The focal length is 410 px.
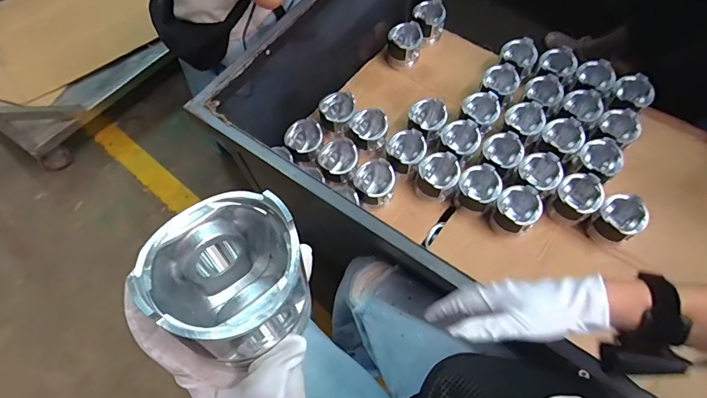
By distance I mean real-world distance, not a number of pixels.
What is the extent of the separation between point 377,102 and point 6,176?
1.302 meters

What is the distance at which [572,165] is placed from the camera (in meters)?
0.857

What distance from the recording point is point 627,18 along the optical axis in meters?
1.105

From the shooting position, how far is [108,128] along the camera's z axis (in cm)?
149.6

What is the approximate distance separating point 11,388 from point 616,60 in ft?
7.141

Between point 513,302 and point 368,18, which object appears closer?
point 513,302

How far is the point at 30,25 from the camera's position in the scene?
1444 mm

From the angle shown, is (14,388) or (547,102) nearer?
(547,102)

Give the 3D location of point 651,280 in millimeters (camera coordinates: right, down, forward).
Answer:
(277, 76, 382)

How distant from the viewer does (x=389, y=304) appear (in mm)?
642

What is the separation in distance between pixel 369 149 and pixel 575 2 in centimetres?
81.3

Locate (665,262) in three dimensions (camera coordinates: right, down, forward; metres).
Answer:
(0.623, 0.127, 0.820)

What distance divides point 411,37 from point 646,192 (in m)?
0.616

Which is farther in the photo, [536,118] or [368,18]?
[368,18]

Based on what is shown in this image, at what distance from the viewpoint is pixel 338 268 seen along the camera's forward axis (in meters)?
1.093

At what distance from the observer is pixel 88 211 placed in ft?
4.484

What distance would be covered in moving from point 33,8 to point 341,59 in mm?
1158

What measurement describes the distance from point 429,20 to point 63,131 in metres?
1.155

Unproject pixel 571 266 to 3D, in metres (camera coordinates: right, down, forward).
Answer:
(0.442, 0.136, 0.833)

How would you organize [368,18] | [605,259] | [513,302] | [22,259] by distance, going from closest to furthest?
[513,302], [605,259], [368,18], [22,259]

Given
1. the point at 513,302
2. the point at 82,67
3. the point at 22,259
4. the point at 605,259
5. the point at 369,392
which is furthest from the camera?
the point at 82,67

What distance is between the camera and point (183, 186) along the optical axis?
52.90 inches

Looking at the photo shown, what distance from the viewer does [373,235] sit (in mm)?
578
